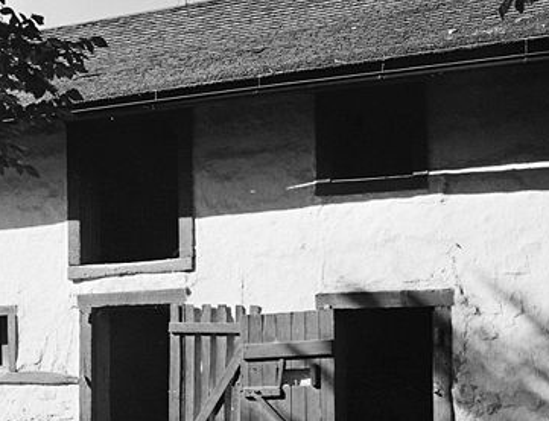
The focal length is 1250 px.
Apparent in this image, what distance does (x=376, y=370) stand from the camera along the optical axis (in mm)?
14434

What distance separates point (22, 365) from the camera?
42.2 feet

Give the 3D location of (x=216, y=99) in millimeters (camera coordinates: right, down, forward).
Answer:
(-531, -1020, 11482)

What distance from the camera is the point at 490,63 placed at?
10.3 m

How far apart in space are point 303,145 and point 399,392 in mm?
3807

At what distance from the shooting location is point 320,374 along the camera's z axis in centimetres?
1122

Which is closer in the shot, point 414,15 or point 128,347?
point 414,15

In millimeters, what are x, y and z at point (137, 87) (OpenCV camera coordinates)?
(-1315, -1185, 11972)

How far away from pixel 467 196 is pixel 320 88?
1579 mm

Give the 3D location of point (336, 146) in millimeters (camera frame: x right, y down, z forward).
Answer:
(575, -594, 11686)

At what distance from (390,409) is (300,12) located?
14.7 feet

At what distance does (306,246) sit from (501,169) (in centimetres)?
191

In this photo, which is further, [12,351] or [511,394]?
[12,351]

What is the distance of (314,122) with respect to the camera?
11533 mm

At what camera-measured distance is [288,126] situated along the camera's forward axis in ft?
38.3

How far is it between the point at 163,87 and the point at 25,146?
2165 millimetres

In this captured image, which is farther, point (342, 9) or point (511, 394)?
point (342, 9)

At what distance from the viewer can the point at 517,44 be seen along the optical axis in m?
10.1

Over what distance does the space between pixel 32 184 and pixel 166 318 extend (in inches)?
112

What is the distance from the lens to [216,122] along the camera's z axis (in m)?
12.0

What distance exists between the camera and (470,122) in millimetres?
10931
